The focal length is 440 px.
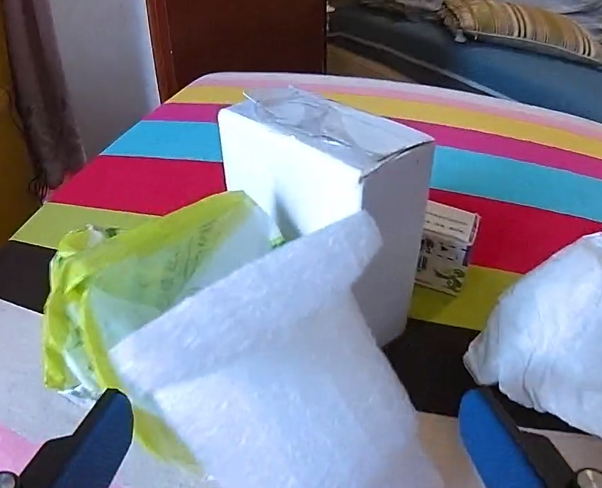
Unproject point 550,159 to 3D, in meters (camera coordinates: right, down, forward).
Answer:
(0.197, -0.070, 0.302)

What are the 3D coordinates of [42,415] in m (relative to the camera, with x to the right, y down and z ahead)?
(-0.109, 0.070, 0.150)

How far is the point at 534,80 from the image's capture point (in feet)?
3.08

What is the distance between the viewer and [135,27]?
120.3 cm

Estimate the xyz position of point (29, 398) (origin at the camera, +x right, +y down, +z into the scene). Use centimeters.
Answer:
(-11.9, 6.6, 15.6)

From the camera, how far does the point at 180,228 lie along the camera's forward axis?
12.1 centimetres

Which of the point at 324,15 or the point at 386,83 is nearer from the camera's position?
the point at 386,83

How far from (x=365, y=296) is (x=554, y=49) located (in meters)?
1.35

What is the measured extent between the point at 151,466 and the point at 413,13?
5.291 ft

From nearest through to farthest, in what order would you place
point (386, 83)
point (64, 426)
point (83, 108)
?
point (64, 426) < point (386, 83) < point (83, 108)

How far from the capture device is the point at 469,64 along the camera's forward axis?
3.638ft

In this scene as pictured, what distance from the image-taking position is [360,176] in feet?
0.35

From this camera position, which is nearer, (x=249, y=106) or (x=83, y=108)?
(x=249, y=106)

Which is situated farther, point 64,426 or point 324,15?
point 324,15

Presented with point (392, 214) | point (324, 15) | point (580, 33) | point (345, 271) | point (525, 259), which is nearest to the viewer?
point (345, 271)

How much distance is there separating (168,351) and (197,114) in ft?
1.13

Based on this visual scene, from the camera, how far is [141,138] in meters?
0.35

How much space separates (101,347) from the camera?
0.10 metres

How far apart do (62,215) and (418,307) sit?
0.23m

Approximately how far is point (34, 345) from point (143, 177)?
0.15 metres

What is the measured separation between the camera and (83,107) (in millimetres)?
1324

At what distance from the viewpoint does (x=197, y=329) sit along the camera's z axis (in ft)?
0.23

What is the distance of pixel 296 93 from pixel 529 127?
0.29 meters
